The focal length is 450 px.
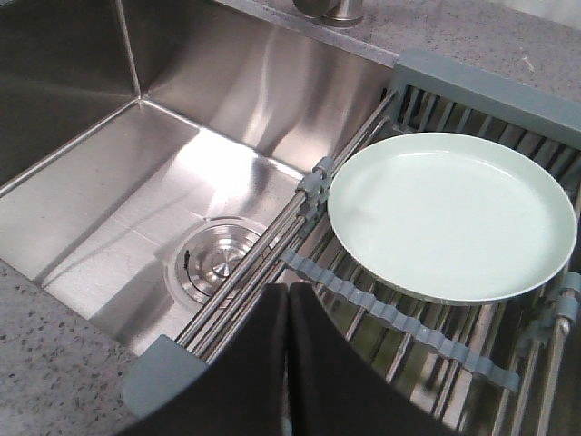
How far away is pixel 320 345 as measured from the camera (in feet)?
0.279

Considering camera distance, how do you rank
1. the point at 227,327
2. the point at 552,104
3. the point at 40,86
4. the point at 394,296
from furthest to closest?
the point at 40,86, the point at 552,104, the point at 394,296, the point at 227,327

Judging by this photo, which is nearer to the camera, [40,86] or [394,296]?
[394,296]

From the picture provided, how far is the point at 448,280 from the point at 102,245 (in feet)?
1.199

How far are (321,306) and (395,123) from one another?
1.172 ft

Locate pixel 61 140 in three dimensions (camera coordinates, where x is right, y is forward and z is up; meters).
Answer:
(-0.290, 0.570, 0.076)

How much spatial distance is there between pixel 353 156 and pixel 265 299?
28.0cm

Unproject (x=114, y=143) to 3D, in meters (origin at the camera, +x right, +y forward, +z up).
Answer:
(-0.235, 0.600, 0.076)

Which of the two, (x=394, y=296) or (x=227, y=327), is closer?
(x=227, y=327)

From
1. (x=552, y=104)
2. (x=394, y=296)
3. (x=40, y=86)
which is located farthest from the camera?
(x=40, y=86)

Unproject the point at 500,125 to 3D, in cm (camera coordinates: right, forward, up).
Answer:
(17.9, 39.2, 6.5)

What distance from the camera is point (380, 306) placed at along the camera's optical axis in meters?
0.295

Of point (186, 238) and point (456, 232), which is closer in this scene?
point (456, 232)

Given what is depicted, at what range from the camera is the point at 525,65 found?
16.99 inches

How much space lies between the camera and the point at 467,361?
28.1cm

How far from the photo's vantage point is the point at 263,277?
0.914 ft

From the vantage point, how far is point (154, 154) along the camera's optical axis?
23.63 inches

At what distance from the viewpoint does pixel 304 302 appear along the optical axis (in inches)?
4.06

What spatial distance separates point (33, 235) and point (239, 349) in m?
0.492

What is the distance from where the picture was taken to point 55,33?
1.652 feet

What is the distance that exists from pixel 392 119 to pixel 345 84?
64 mm

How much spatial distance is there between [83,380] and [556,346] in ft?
0.783

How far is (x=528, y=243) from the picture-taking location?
31.9 centimetres
